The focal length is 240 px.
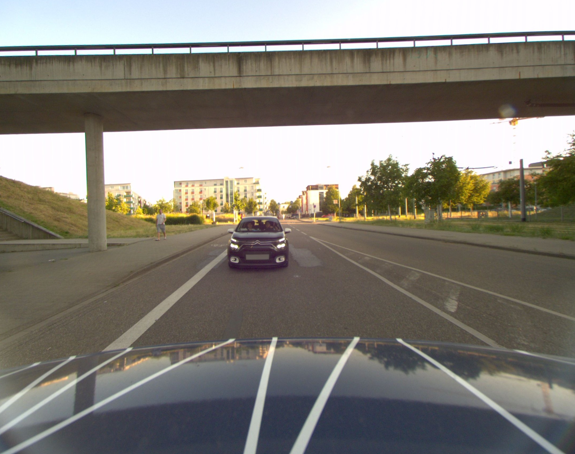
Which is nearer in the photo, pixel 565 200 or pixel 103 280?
pixel 103 280

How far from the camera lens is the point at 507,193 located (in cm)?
2991

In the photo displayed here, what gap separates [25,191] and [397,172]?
34026mm

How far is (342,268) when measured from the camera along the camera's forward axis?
726 centimetres

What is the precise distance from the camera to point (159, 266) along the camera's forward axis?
728 centimetres

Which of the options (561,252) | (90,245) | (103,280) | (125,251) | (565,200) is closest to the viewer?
(103,280)

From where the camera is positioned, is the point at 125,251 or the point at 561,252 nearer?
the point at 561,252

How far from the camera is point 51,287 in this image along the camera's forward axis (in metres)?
5.28

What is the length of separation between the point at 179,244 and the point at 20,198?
1552 cm

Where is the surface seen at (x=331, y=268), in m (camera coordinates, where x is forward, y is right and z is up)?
(7.36, 1.29, -1.22)

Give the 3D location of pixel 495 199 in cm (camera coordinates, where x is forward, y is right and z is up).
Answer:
(3170, 2602, 349)

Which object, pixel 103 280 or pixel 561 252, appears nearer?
pixel 103 280

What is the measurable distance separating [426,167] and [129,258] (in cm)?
2119

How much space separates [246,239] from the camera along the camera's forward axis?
20.8 feet

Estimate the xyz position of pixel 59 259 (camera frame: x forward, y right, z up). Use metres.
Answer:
(8.64, -8.50, -1.20)

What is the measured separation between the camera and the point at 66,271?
669 cm

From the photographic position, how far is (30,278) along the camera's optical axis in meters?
5.98

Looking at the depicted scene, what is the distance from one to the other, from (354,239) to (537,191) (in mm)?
28532

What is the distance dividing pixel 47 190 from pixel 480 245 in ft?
108

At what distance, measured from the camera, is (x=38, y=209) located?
1660cm

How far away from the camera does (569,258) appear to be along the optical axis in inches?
325

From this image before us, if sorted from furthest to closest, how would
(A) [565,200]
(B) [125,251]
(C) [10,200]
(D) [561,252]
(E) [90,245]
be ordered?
1. (A) [565,200]
2. (C) [10,200]
3. (E) [90,245]
4. (B) [125,251]
5. (D) [561,252]

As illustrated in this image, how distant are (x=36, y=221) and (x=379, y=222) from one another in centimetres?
3090
